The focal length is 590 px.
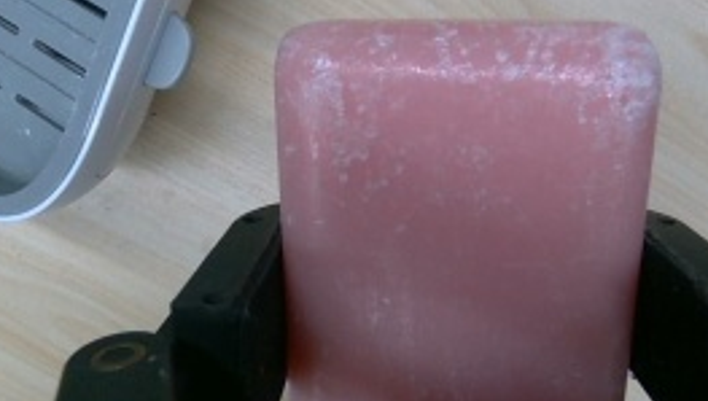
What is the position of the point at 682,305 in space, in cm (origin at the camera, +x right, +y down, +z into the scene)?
(4.3, 1.4, 7.3)

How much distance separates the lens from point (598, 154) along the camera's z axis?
73 mm

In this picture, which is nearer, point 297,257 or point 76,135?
point 297,257

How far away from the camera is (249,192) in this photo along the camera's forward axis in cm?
20.8

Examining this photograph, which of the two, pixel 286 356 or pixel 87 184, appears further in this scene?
pixel 87 184

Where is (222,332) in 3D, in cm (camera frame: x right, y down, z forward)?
(-1.5, 1.6, 7.1)

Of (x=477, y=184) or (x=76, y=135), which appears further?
(x=76, y=135)

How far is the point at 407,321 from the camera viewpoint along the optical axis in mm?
81

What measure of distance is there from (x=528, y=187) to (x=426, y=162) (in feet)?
0.045

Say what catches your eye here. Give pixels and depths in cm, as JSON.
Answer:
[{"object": "dish", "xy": [6, 36], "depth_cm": 16.9}]

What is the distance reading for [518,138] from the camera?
7.3 cm

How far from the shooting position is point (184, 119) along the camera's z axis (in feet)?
0.671

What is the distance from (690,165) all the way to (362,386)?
0.154m

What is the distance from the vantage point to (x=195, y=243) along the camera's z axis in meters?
0.215

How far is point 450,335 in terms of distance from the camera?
8.1cm

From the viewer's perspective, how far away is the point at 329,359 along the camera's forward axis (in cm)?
8.4
